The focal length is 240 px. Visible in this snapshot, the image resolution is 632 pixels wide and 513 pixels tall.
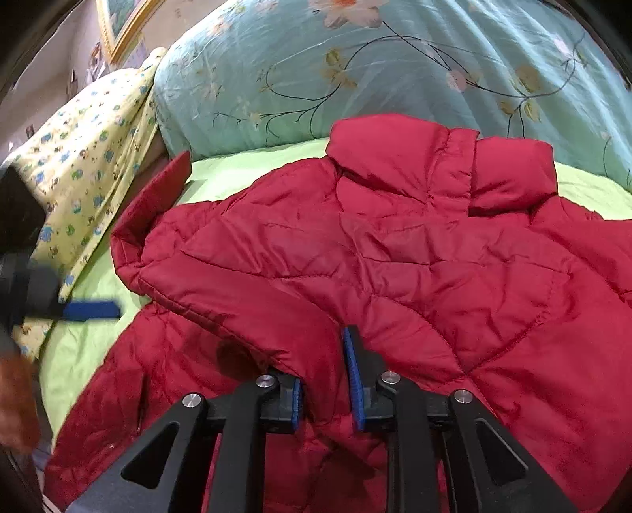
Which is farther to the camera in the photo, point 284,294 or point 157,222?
point 157,222

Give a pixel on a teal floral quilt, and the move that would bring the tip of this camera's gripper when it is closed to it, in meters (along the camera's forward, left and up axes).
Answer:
(355, 71), offset (0.112, -0.047, 0.302)

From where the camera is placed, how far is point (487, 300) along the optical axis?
110mm

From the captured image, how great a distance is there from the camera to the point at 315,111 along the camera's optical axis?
0.314 m

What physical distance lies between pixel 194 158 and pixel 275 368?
0.616 m

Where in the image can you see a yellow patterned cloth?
(87, 130)

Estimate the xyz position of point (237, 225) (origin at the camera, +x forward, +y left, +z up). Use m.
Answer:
(0.145, 0.051, 0.029)

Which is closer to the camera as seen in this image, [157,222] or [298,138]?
[157,222]

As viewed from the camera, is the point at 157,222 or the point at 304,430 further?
the point at 157,222

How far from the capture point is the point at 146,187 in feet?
1.019

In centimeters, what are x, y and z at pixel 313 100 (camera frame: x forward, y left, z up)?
(29.9, 0.9, 25.3)

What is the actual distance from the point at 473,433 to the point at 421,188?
0.647 ft

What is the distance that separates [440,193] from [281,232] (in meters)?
0.142

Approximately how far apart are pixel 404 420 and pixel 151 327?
223mm

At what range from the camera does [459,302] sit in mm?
117

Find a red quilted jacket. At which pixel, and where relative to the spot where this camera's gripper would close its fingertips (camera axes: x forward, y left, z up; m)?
(434, 257), offset (0.014, -0.072, 0.045)

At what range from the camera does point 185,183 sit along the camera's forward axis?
451mm

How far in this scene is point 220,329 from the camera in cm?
9.3

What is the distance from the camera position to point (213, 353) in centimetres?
14.3

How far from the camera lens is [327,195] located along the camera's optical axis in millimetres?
218

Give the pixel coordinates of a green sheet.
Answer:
(237, 166)
